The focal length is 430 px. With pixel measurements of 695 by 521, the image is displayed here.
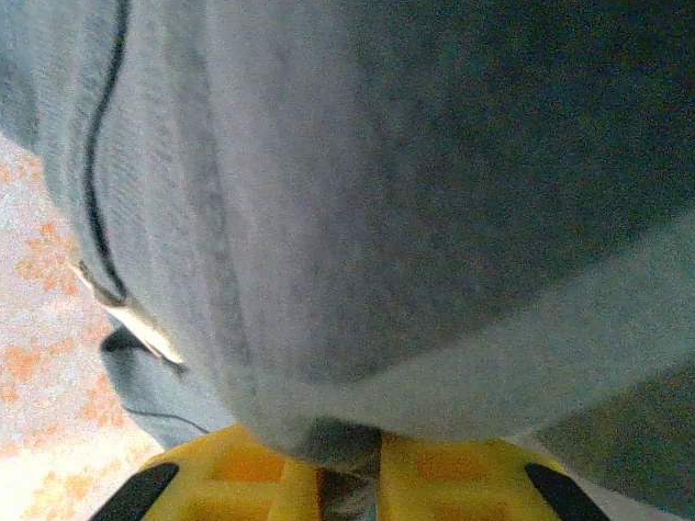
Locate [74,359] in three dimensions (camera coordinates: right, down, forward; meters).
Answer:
(-0.229, 0.083, 0.358)

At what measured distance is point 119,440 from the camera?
40.8 cm

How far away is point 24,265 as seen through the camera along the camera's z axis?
31.5 centimetres

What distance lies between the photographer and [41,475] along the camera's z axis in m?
0.371

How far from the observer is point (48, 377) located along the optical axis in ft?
1.148

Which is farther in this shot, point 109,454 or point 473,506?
point 109,454

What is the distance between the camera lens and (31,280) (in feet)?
1.052

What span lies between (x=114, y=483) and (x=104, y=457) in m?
0.035

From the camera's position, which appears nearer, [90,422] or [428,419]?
[428,419]

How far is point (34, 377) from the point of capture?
0.343m

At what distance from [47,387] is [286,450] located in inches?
14.97

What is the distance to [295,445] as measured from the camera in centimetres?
6.3

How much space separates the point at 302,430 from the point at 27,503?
451 millimetres

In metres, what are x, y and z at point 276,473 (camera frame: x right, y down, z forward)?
(-0.012, 0.036, 0.073)

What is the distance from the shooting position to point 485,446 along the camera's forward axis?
0.070 m

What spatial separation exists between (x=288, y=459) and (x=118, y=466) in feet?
1.454

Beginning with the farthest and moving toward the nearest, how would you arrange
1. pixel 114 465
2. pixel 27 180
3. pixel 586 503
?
pixel 114 465 > pixel 27 180 > pixel 586 503
